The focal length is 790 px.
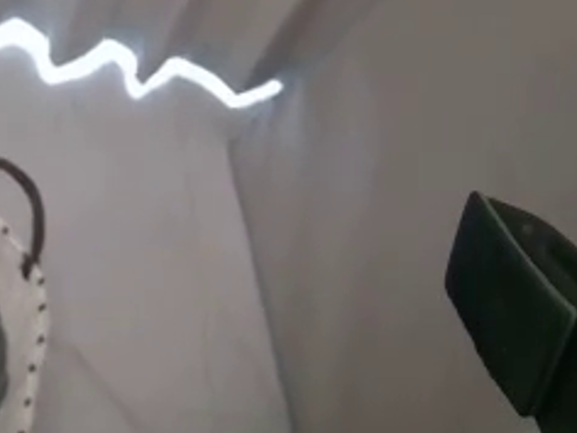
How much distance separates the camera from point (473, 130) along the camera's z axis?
125.7 cm

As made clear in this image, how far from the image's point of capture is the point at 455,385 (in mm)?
1175

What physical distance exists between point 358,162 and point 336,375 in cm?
36.6

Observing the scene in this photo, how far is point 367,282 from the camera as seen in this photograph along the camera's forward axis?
1353 mm

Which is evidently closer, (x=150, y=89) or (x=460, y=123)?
(x=460, y=123)

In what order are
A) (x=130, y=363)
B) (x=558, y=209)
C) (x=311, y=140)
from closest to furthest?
(x=558, y=209), (x=130, y=363), (x=311, y=140)

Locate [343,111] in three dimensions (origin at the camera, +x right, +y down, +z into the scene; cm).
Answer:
(8.9, -18.8, 150.3)

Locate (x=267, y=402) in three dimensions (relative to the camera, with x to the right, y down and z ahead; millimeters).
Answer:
(-41, 330, 1428)

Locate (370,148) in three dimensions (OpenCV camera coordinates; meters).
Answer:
(0.128, -0.115, 1.420)

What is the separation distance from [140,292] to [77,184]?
243 mm

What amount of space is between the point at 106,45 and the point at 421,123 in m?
0.68

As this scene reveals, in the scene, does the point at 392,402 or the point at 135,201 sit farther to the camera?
the point at 135,201

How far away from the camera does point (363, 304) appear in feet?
4.44

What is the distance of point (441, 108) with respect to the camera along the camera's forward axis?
4.316 ft

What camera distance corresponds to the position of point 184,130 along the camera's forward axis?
167.3 centimetres

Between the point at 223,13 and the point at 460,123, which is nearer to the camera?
the point at 460,123

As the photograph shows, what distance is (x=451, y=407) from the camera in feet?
3.85

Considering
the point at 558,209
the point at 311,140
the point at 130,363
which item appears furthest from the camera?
the point at 311,140

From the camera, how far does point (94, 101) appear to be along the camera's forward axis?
1.59 meters

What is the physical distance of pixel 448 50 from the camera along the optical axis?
1.33 metres

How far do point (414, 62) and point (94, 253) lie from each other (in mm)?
629

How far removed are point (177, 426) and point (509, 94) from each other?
0.71m

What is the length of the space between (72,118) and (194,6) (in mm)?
322
